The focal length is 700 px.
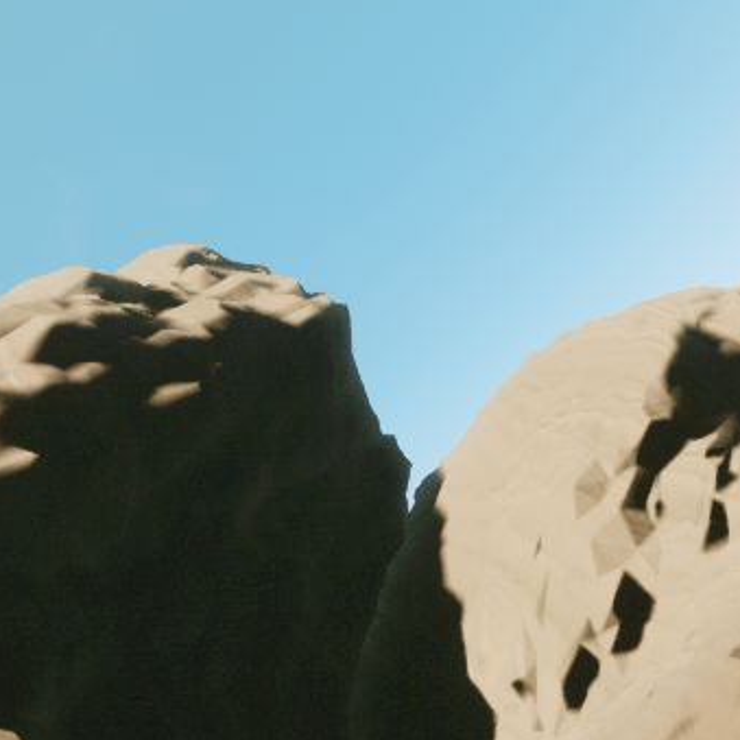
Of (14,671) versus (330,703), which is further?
(330,703)

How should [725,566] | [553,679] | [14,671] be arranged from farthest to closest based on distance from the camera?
[14,671] > [553,679] > [725,566]

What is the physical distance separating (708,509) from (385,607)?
38.5 ft

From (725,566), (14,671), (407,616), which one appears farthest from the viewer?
(407,616)

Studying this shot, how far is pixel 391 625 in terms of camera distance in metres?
24.4

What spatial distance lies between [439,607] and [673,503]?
8.43m

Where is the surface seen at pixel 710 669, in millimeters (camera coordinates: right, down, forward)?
(5662, 4897, 11691)

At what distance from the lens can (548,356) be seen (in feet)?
86.4

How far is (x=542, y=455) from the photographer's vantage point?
22.1m

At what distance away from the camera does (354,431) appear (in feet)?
121

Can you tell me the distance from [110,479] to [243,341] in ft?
35.4

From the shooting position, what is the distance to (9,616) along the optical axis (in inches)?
799

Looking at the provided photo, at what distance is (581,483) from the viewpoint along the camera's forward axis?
1950 centimetres

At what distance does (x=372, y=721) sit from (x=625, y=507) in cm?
998

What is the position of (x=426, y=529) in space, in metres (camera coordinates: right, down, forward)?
(2.17, 5.67, 26.06)

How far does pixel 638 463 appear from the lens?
19523mm

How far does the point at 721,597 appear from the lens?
14.0 meters

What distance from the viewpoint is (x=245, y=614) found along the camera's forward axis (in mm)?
26531

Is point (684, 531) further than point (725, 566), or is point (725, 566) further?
point (684, 531)

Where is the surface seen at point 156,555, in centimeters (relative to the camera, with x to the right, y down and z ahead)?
(-726, 627, 2583)

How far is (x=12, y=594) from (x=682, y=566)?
1806cm

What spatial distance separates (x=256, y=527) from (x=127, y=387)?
754 cm

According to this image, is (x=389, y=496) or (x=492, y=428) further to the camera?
(x=389, y=496)
